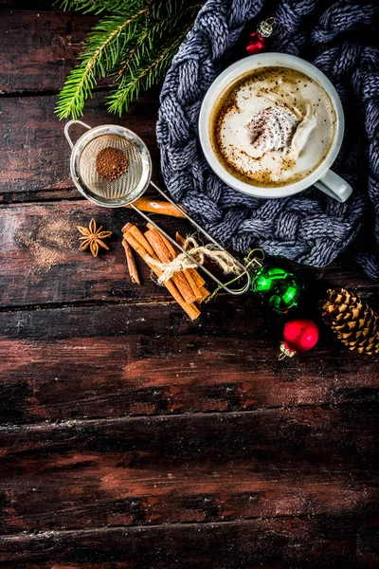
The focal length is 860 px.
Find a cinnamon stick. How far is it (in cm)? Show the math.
Pixel: (158, 273)
Edge pixels: (125, 231), (196, 317)
Size in pixels = √((196 − 125)² + (317 − 231)²) = 112 px
Actual size ≈ 8.2 cm
Depth = focal length × actual size / size in pixels = 860 × 8.2 / 112 = 63.0 cm
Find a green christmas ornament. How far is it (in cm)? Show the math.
Pixel: (268, 283)
Edge pixels: (243, 264), (298, 297)
Size in pixels = √((298 − 243)² + (297 − 264)²) = 64 px
Actual size ≈ 4.6 cm
Depth = focal length × actual size / size in pixels = 860 × 4.6 / 64 = 61.8 cm
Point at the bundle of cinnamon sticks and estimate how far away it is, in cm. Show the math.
Pixel: (165, 254)
Edge pixels: (126, 224), (200, 302)
Size in pixels = √((200 − 126)² + (302 − 224)²) = 108 px
Actual size ≈ 8.0 cm
Depth = focal length × actual size / size in pixels = 860 × 8.0 / 108 = 63.7 cm
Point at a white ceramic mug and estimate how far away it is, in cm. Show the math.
Pixel: (322, 169)
Edge pixels: (225, 70), (341, 201)
Size in pixels = √((341 − 225)² + (201 − 70)²) = 175 px
Actual size ≈ 12.0 cm
Depth = focal length × actual size / size in pixels = 860 × 12.0 / 175 = 59.0 cm
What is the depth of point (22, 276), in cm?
64.5
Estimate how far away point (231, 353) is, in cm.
64.5
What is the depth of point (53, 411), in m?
0.651
